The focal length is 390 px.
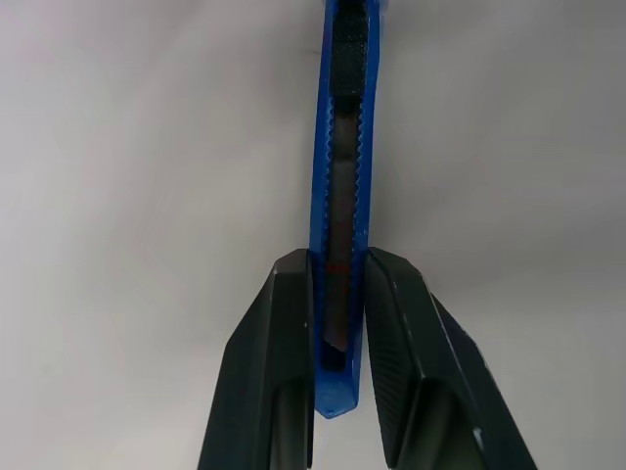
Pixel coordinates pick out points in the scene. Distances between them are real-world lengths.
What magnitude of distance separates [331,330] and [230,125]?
0.063 meters

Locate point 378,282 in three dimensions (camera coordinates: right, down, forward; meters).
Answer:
(0.014, 0.010, 0.080)

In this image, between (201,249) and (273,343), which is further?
(201,249)

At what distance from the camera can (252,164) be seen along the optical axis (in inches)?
4.18

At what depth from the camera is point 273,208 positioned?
10.3 cm

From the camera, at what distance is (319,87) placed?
9.7 centimetres

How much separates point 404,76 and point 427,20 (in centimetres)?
1.7

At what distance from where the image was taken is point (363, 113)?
0.307ft

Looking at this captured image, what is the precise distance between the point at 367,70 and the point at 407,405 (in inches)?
2.98

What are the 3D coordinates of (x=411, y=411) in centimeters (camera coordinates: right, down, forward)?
(1.6, 2.8, 6.1)

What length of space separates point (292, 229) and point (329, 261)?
1.5 centimetres

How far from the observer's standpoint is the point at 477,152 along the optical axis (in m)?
0.095

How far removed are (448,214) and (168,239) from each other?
0.077 meters

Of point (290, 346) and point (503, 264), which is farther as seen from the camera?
point (503, 264)

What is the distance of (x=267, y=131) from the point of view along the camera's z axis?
0.349 ft

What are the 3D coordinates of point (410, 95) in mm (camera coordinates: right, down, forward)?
(25, -37, 100)

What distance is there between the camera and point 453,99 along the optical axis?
0.320ft

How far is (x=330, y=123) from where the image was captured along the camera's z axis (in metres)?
0.094

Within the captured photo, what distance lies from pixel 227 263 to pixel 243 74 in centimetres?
5.4

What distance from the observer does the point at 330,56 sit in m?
0.096
